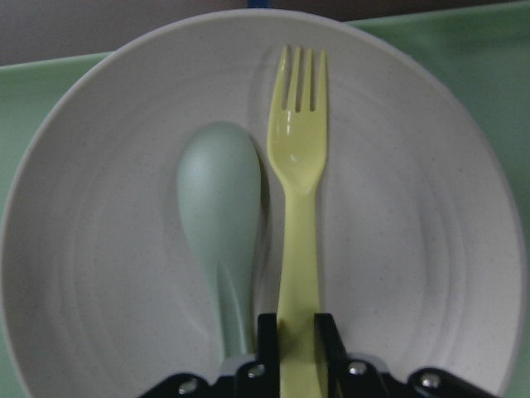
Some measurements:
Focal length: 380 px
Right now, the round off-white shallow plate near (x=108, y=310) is 8.5 centimeters from the gripper tips.
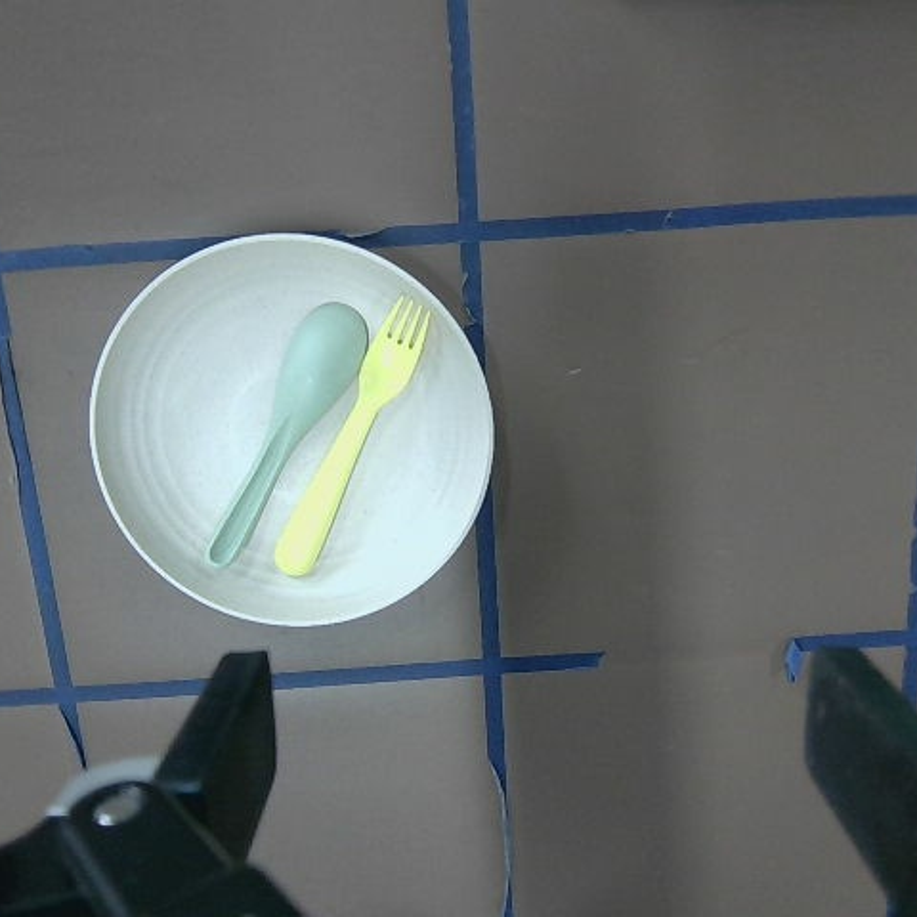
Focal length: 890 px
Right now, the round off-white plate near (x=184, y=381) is 34.8 centimeters from the gripper tips.
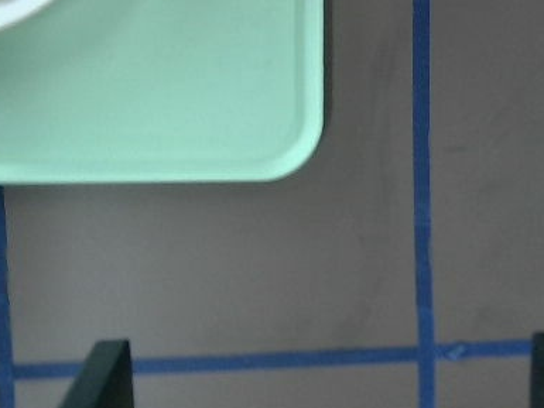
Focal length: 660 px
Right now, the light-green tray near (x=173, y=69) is 22.9 centimeters from the gripper tips.
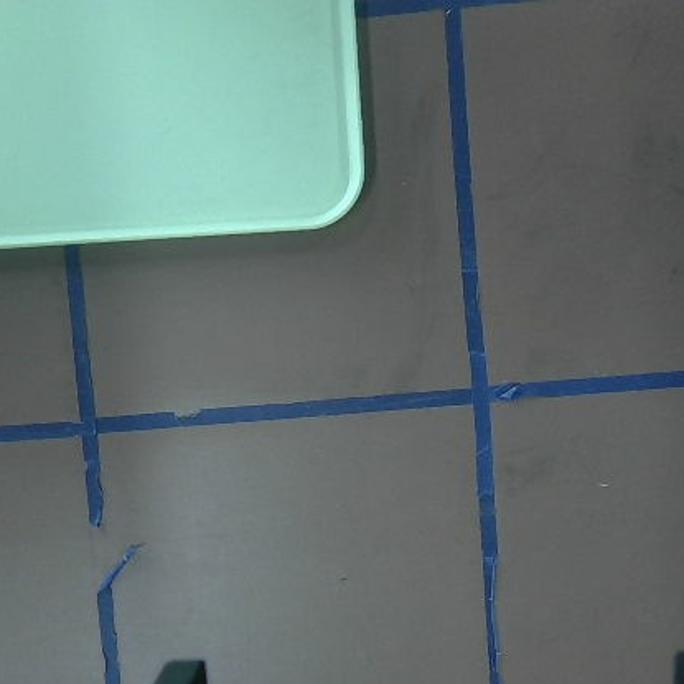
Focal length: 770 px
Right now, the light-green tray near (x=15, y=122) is 44.2 centimeters from the gripper tips.
